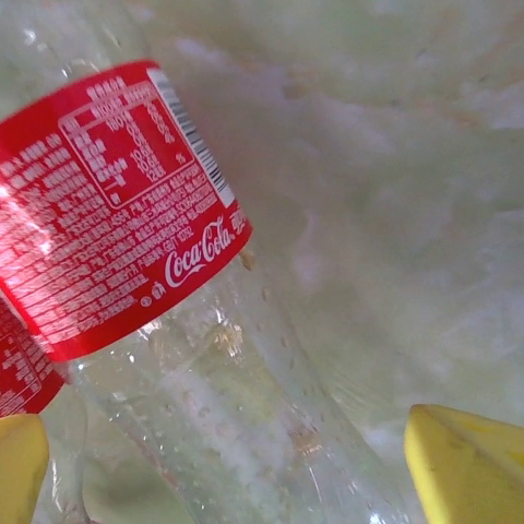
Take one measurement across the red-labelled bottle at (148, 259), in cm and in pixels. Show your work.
Real size ≈ 5.4 cm
Edge pixels: (31, 333), (238, 204)
Size in pixels = √((238 − 31)² + (333 − 204)²) = 244 px
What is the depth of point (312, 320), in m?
0.15
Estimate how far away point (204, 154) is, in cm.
9.7
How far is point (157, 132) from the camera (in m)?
0.09
